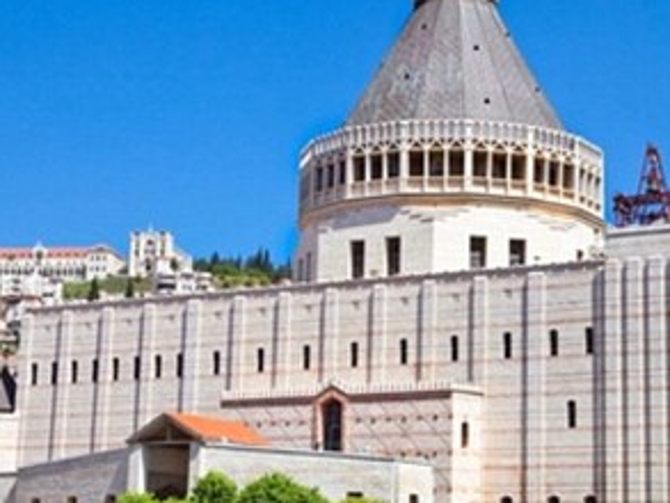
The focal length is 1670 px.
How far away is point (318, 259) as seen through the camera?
66302 mm

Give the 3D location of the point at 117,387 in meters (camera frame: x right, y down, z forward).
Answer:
(-8.75, 5.49, 68.40)

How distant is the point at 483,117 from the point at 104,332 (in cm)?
1814

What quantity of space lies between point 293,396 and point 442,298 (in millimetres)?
6591

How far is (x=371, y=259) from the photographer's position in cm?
6441

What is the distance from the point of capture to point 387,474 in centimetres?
5477

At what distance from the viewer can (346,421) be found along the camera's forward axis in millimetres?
60339

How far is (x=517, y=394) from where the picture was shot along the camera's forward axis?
5845cm

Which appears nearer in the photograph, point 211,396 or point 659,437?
point 659,437

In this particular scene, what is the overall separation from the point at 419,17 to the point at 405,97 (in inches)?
204

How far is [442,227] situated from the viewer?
6290 cm

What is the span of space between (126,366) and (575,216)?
19.1 metres

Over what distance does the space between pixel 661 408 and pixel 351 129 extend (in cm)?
1796

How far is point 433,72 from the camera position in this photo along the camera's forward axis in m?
66.5

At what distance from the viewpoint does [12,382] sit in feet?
245

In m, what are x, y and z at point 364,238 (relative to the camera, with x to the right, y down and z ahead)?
(1.16, -0.49, 64.71)

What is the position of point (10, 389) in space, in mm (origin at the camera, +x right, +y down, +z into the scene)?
(-14049, 5984, 73728)

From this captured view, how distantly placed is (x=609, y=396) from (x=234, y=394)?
1537 cm

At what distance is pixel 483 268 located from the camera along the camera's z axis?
6092 cm

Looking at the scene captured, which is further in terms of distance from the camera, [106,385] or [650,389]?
[106,385]
